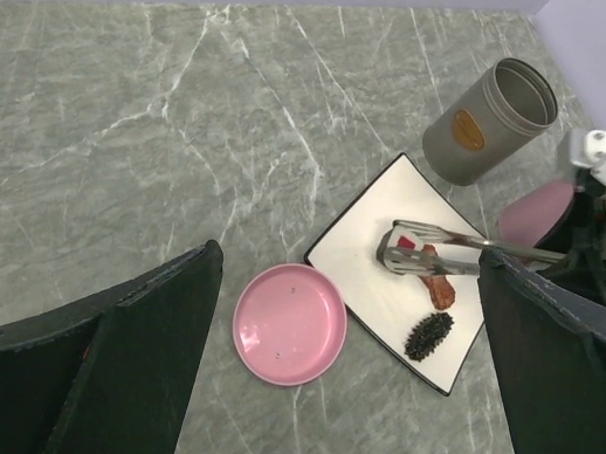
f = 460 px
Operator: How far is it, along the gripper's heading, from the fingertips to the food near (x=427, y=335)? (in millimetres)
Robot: 127 mm forward.
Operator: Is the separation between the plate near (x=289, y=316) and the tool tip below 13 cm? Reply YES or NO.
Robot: NO
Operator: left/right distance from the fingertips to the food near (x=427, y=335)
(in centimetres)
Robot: It comes to 7.1 cm right.
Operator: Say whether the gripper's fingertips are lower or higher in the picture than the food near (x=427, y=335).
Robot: In the picture, the gripper's fingertips appear higher than the food near (x=427, y=335).
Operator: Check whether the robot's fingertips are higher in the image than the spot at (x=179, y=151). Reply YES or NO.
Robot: NO.
